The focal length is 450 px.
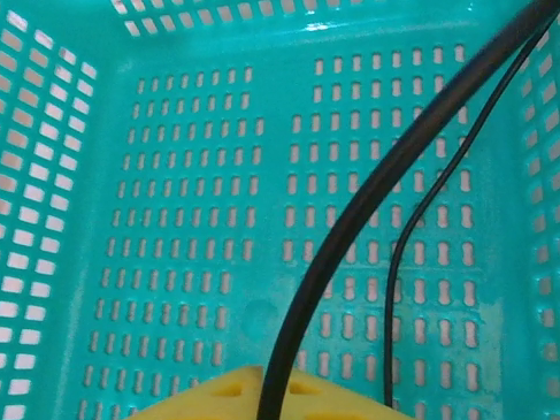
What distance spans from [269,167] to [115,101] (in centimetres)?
9.8

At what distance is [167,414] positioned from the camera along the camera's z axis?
0.231 feet

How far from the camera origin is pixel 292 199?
0.660ft

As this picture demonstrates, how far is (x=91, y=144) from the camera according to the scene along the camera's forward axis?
0.23 m

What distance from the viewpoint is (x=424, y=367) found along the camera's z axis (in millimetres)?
168

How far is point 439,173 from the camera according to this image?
0.620ft

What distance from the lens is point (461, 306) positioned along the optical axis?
171mm

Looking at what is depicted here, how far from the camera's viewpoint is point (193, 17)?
227 millimetres

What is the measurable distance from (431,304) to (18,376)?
0.577ft

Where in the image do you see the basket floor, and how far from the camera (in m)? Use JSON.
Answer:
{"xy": [178, 235], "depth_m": 0.210}

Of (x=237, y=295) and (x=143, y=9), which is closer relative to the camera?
(x=237, y=295)

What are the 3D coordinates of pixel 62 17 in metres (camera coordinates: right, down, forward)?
(-0.107, -0.095, 0.219)

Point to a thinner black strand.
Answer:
[423, 206]

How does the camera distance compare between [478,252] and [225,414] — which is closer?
[225,414]

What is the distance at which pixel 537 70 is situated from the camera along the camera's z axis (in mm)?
167

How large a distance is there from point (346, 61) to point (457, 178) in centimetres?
7.6

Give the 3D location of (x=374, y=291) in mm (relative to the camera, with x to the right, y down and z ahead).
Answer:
(37, 33, 181)

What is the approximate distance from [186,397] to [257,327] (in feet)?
0.37

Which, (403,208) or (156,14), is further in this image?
(156,14)

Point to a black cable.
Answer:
(374, 177)
